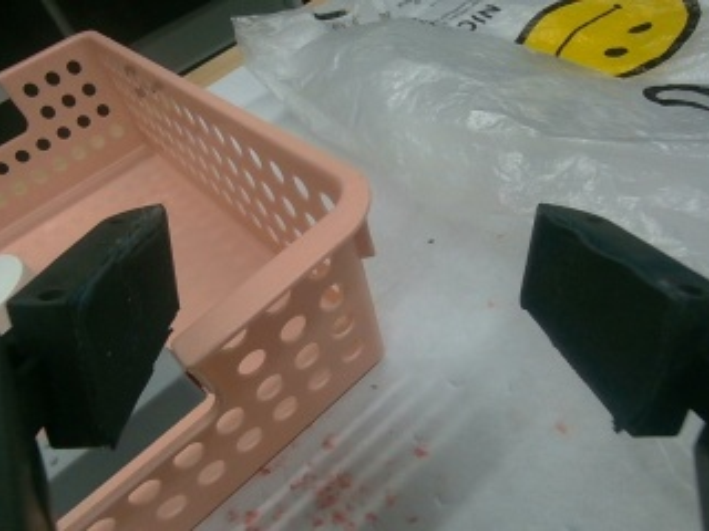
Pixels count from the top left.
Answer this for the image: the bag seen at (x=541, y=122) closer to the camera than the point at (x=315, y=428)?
no
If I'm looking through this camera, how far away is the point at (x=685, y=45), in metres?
0.277
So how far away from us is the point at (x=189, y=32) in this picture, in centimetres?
160.4
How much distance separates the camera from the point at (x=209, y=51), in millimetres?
1687
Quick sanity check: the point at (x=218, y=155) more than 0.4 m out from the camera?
no
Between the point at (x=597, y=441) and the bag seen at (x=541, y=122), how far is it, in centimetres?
16.9
